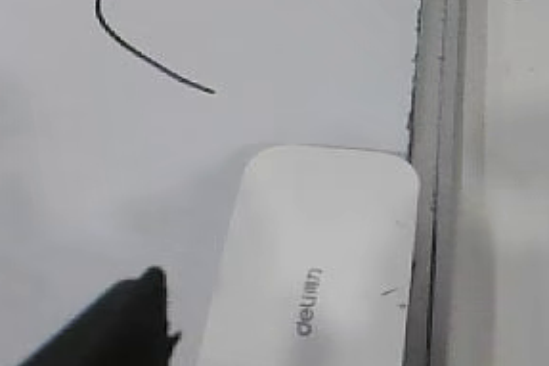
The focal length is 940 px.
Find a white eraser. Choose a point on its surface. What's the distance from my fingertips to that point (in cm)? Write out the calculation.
Where the fingertips would meet: at (391, 336), depth ≈ 12.1 cm
White eraser: at (301, 343), depth ≈ 29.2 cm
Ahead = object depth - fingertip depth = 29.2 - 12.1 = 17.1 cm
Right of the fingertips ≈ -3.0 cm
Down from the fingertips ≈ 3.8 cm
Distance = √(ahead² + right² + down²) = √(17.1² + (-3.0)² + 3.8²) = 17.8 cm
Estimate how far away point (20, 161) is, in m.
0.370
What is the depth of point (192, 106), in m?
0.387
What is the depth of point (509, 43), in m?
0.418
